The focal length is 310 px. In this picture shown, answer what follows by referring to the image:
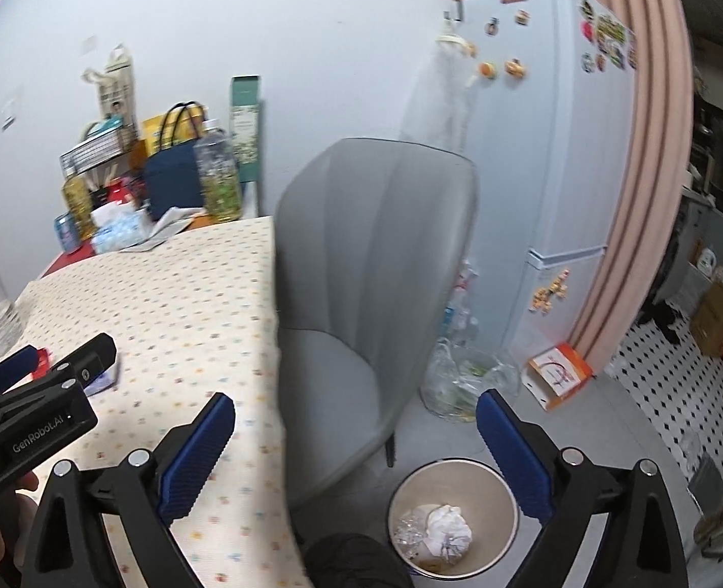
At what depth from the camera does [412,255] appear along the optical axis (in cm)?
51.7

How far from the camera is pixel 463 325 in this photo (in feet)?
3.676

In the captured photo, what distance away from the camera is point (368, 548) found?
0.338 metres

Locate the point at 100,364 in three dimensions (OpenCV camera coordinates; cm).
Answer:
(-13.3, 3.4, 11.4)

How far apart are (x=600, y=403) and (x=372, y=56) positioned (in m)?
1.642

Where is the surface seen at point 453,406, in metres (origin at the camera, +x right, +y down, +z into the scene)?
(0.320, 0.386, 1.001)

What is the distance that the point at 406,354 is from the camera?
496mm

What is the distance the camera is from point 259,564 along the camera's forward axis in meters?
0.148

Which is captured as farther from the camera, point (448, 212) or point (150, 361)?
point (448, 212)

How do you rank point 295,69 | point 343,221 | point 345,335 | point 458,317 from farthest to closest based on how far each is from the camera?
point 458,317, point 295,69, point 345,335, point 343,221

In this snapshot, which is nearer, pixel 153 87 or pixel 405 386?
pixel 405 386

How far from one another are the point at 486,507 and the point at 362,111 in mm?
1211

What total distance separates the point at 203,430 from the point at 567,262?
3.555 ft

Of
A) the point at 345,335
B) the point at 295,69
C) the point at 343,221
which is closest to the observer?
the point at 343,221

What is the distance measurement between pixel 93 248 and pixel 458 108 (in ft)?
4.029

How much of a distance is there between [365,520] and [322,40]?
1516mm

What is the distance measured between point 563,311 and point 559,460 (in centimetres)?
121.5

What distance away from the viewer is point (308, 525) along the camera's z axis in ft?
2.373

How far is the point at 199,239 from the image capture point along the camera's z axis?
553 mm

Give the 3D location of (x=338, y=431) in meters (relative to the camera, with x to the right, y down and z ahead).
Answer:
(-0.042, 0.261, 0.551)

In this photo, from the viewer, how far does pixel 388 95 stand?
947 millimetres

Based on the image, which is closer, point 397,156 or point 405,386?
point 405,386

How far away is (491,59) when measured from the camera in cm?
71.5
